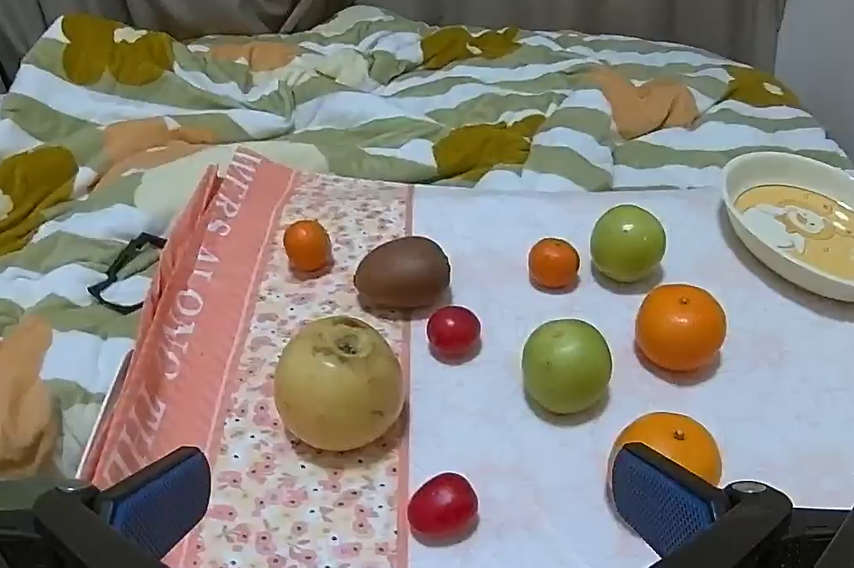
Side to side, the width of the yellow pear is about 3 inches.
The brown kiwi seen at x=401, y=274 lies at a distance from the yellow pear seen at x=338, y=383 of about 5 inches.
